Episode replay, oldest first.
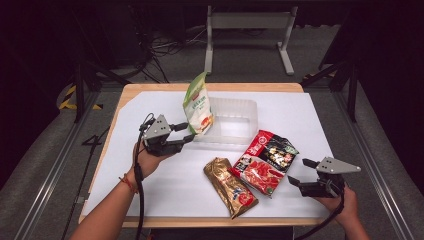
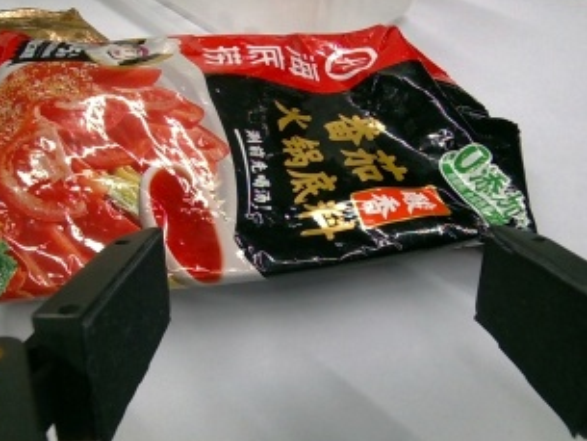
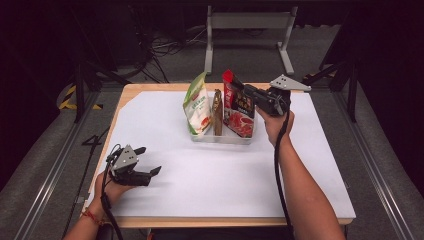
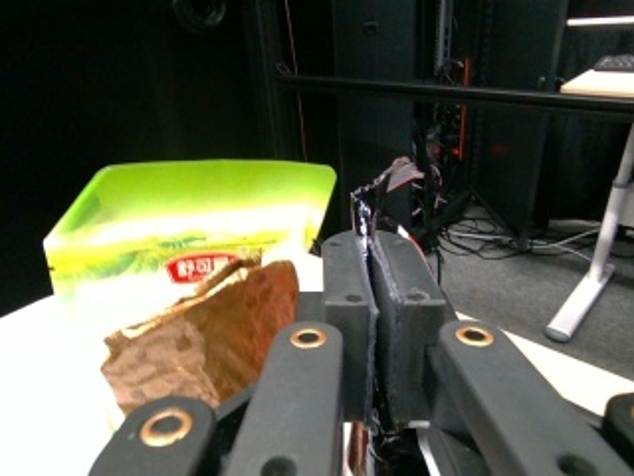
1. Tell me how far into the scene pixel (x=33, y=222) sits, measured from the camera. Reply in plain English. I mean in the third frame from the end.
Pixel (x=33, y=222) appears at a camera distance of 125mm.
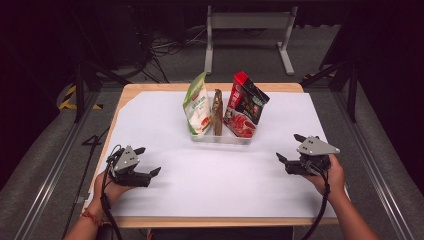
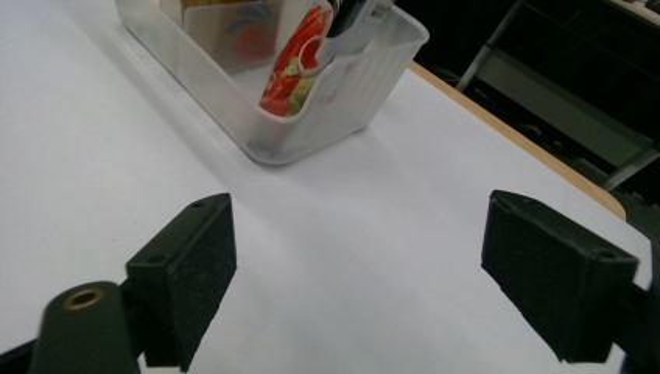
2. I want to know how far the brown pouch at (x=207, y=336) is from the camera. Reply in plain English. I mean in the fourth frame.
The brown pouch at (x=207, y=336) is at a depth of 165mm.
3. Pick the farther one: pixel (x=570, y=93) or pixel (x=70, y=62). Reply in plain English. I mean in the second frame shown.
Comparing how far pixel (x=570, y=93) and pixel (x=70, y=62) are from the camera, the farther is pixel (x=570, y=93).
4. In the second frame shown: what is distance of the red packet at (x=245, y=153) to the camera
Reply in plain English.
The red packet at (x=245, y=153) appears at a camera distance of 161mm.
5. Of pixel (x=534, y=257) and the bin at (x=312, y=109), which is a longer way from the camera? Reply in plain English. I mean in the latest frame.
Ranking pixel (x=534, y=257) and the bin at (x=312, y=109) by depth, the farther comes out as the bin at (x=312, y=109).
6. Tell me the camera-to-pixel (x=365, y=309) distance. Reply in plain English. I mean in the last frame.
The distance between the lens and pixel (x=365, y=309) is 194mm.
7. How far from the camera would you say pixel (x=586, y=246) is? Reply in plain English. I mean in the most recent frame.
From the lens, pixel (x=586, y=246) is about 67mm away.
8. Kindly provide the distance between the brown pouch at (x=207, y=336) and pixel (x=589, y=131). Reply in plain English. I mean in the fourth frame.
Straight-line distance, the brown pouch at (x=207, y=336) to pixel (x=589, y=131): 1962mm.
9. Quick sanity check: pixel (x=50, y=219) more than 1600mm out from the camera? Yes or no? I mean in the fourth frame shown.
No.
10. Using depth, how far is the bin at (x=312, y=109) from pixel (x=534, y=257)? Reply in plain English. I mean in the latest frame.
The actual distance between the bin at (x=312, y=109) and pixel (x=534, y=257) is close to 149mm.
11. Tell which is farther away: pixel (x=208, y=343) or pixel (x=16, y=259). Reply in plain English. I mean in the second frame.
Of pixel (x=208, y=343) and pixel (x=16, y=259), the one farther from the camera is pixel (x=208, y=343).
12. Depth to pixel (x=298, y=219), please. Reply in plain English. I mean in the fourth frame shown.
The distance from the camera to pixel (x=298, y=219) is 275mm.
